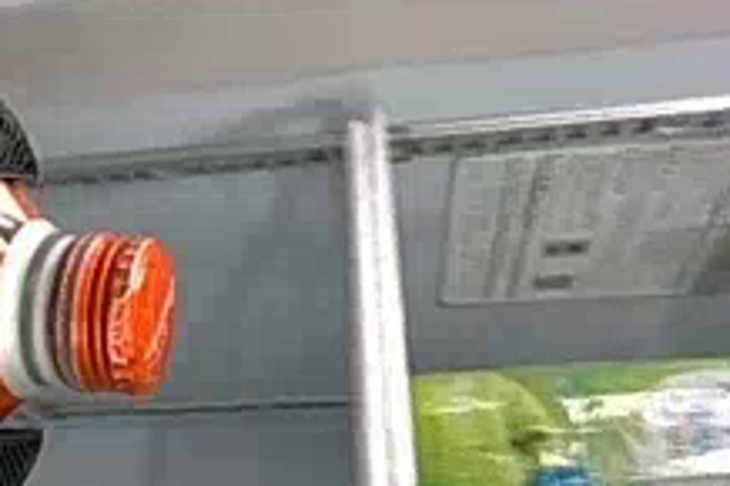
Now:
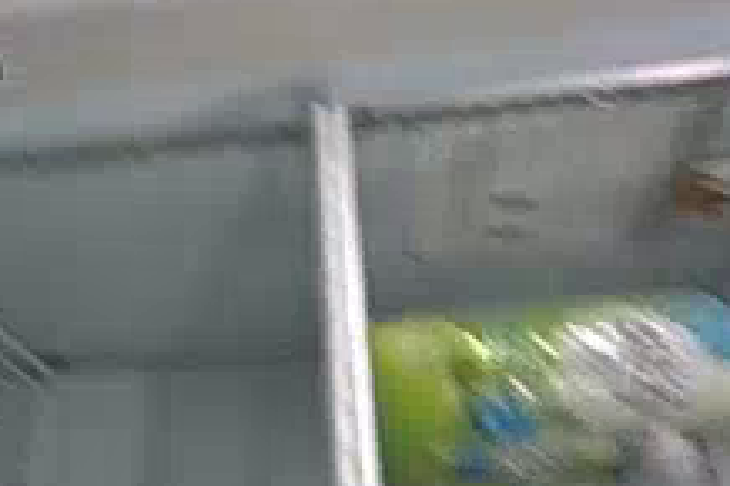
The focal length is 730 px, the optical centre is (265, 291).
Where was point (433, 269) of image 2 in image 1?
[470, 322]
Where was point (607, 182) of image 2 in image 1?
[673, 228]
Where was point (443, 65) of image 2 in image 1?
[496, 82]
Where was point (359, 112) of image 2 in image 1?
[399, 133]
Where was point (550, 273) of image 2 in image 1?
[601, 330]
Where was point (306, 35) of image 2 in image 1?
[342, 41]
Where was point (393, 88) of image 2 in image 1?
[437, 108]
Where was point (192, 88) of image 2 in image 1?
[211, 101]
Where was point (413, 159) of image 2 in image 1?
[455, 192]
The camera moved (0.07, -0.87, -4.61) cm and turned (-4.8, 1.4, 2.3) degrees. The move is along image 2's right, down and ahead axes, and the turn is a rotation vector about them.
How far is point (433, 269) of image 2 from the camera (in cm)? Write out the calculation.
In image 1: (470, 322)
Lens distortion: small
Without the rotation = (470, 322) rotated by (4.8, -1.4, -2.3) degrees = (451, 253)
Disparity in x = 451 - 433 = 18 px
Pixels from centre = 451 - 265 = 186 px
Depth = (focal length × move right - pixels from centre × move ahead) / disparity = (730 × 0.07 - 186 × (-4.61)) / 18 = (51.1 - (-857.46)) / 18 = 908.56 / 18 = 50.5 cm
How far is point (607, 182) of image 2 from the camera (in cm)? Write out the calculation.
In image 1: (673, 228)
Lens distortion: small
Without the rotation = (673, 228) rotated by (4.8, -1.4, -2.3) degrees = (650, 151)
Disparity in x = 650 - 607 = 43 px
Pixels from centre = 650 - 265 = 385 px
Depth = (focal length × move right - pixels from centre × move ahead) / disparity = (730 × 0.07 - 385 × (-4.61)) / 43 = (51.1 - (-1774.85)) / 43 = 1825.95 / 43 = 42.5 cm
